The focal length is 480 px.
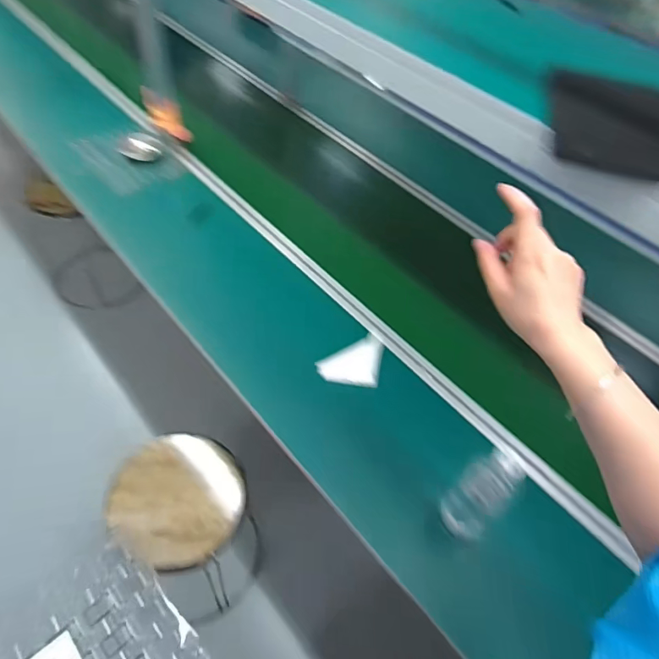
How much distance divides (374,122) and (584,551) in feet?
5.949

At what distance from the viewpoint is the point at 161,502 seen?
101.4cm

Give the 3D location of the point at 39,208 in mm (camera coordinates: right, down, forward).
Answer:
(-1028, -428, 1691)

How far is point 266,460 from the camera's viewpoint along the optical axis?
1.349 m

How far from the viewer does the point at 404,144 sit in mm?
2039

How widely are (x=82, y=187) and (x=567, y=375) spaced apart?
123.9cm

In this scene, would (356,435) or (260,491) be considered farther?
(260,491)

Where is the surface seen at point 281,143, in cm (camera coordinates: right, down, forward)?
(-18.1, -69.9, 178.6)

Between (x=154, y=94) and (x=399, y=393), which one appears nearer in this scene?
(x=399, y=393)

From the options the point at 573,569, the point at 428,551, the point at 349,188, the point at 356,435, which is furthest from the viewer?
the point at 349,188

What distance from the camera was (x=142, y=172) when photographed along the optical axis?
127.0cm

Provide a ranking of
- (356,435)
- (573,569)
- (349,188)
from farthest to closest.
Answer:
(349,188) > (356,435) > (573,569)

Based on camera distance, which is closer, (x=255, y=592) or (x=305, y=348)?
(x=305, y=348)

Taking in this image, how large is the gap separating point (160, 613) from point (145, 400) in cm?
164.8

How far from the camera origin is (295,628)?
1.272 metres

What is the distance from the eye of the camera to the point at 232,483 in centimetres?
105.4

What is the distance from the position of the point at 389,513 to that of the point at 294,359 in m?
0.376

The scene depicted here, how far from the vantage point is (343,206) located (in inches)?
69.44

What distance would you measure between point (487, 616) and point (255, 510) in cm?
76.5

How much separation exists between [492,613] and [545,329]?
62.3 cm

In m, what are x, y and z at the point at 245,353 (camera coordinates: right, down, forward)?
(-0.192, 0.054, 1.093)

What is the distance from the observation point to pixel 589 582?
2.450 ft

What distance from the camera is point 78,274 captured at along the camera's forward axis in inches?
76.12
